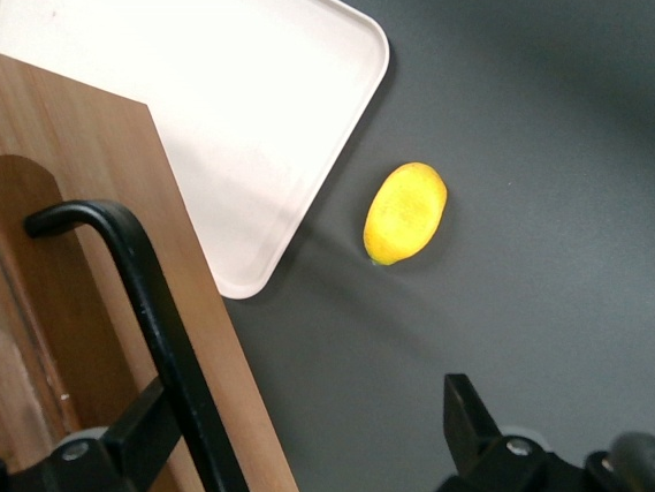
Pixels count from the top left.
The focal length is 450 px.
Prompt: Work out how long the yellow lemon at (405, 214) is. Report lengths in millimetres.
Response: approx. 86 millimetres

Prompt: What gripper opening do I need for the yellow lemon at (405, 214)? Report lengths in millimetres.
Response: approx. 54 millimetres

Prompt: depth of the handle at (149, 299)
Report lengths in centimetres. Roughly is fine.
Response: approx. 13 centimetres

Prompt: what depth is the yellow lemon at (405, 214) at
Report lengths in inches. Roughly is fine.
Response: approx. 13 inches

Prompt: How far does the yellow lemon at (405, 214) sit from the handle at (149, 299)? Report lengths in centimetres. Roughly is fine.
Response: approx. 24 centimetres

